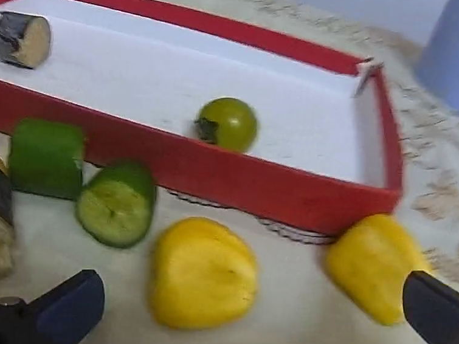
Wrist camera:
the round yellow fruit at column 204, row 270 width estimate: 3.9cm
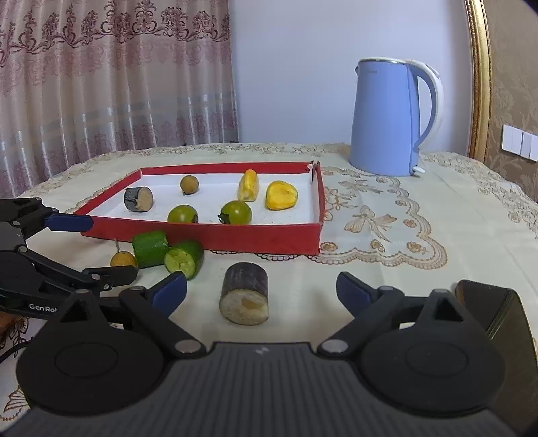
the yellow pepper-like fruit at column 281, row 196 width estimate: 4.0cm
